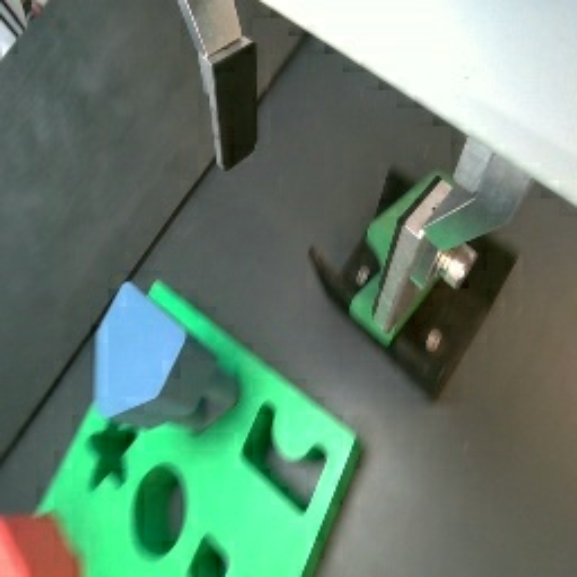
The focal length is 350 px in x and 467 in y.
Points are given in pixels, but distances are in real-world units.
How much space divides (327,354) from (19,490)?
372 millimetres

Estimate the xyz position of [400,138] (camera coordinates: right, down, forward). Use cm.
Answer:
(12.6, -12.2, 37.5)

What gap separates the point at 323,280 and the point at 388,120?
0.178 m

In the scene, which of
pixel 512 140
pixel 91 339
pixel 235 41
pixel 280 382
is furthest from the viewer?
pixel 91 339

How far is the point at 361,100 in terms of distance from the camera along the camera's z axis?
1.332ft

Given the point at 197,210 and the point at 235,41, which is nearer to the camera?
the point at 235,41

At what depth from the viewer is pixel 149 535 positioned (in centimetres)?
30.2

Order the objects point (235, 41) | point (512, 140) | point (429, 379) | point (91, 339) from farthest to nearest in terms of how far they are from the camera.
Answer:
point (91, 339)
point (429, 379)
point (235, 41)
point (512, 140)

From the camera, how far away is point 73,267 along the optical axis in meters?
0.412

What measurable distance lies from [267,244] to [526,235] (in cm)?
24.5

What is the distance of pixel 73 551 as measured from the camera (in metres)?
0.301

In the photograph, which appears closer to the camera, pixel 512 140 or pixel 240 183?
pixel 512 140

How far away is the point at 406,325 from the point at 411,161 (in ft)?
0.448

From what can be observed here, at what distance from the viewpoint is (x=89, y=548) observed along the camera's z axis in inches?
11.70

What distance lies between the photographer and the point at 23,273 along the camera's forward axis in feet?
1.303

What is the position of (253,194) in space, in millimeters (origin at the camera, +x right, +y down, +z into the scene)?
(-33, -85, 416)

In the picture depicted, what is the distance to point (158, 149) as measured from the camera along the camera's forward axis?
423mm

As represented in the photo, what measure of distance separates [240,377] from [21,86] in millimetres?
336

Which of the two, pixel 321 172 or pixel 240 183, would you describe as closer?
pixel 321 172

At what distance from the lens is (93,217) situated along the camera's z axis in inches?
16.20

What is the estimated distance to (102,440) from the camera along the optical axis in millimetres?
335

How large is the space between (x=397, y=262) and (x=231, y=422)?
212mm

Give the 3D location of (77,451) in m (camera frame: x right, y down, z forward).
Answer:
(-0.192, 0.114, 0.330)
